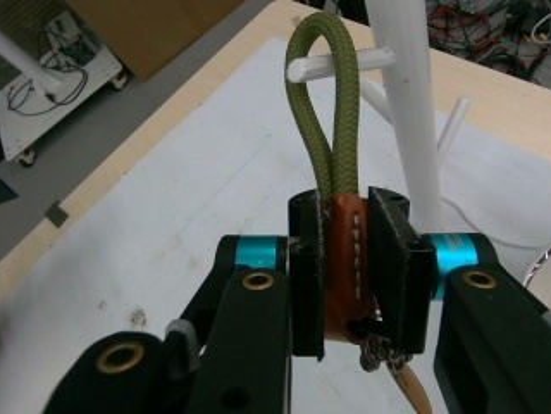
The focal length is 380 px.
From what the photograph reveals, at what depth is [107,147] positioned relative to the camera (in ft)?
5.487

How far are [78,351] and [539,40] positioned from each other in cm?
138.7

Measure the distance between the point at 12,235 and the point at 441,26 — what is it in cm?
186.8

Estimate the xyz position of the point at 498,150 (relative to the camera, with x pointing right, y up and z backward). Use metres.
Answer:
(0.186, 0.047, -0.297)

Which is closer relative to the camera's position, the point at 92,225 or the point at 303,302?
the point at 303,302

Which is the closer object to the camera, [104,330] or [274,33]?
[104,330]

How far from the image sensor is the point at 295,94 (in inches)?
4.60

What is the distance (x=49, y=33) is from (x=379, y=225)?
2.308 metres

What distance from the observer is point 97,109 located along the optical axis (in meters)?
1.849

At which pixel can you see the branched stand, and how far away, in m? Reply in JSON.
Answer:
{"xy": [410, 104], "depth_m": 0.159}

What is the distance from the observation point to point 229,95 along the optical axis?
0.476 m

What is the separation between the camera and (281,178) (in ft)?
1.244

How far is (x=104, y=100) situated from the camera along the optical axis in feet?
6.089

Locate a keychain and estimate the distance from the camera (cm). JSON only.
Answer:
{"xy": [343, 259], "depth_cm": 10.0}

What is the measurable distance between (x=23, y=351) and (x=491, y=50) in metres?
1.368

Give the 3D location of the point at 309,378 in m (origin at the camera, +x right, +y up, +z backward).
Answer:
(0.025, -0.129, -0.279)

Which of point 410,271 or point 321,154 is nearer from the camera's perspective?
point 410,271

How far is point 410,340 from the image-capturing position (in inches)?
3.14

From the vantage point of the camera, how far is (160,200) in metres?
0.435
